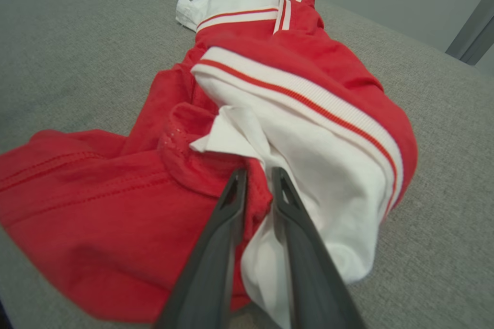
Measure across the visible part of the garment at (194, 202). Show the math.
True size ≈ 20.5 cm
Endpoints: (77, 303), (360, 62)
Apparent size = sqrt((360 - 77)^2 + (303 - 62)^2) = 372 px
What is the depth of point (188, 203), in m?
0.100
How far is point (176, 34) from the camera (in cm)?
24.1
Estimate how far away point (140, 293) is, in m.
0.098
